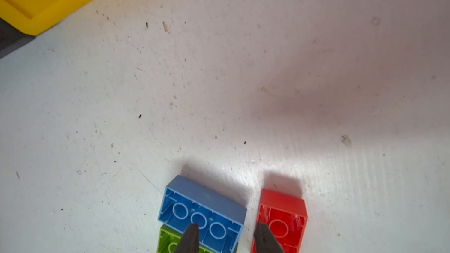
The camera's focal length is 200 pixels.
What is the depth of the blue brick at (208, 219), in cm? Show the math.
True size ~ 6.4 cm
Opposite edges: (163, 197), (240, 235)
Size in pixels = sqrt((240 - 163)**2 + (235 - 197)**2) = 86 px
Depth = focal length * true size / size in pixels = 200 * 6.4 / 86 = 14.9 cm
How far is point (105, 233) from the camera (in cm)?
21.5
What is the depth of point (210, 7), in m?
0.144
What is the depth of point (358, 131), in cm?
13.4
